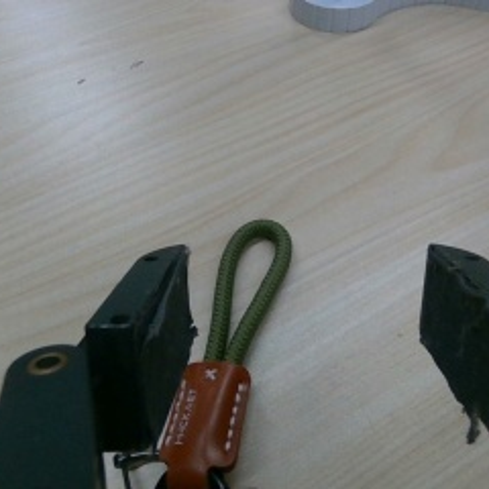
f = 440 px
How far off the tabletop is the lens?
158 millimeters
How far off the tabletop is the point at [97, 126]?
0 millimeters
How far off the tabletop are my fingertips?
59 millimeters
